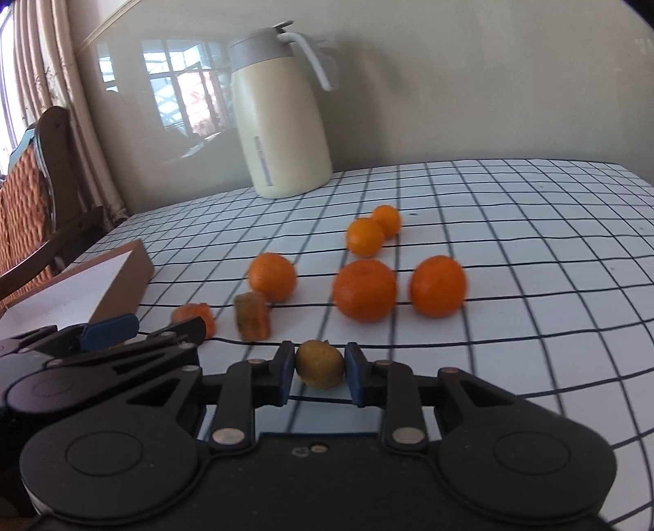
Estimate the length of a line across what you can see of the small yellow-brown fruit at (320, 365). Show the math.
Actual size ≈ 2.2 cm
Edges: (320, 340), (320, 389)
Size in pixels = 389 - 340 = 49 px
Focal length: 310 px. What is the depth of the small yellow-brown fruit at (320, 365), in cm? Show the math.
Distance = focal length × actual size / size in pixels = 310 × 2.2 / 49 = 13.9 cm
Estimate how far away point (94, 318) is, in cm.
19.9
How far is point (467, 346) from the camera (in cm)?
16.2
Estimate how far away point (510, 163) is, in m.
0.41
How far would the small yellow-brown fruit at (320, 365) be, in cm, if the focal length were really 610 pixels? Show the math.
Distance = focal length × actual size / size in pixels = 610 × 2.2 / 49 = 27.4 cm
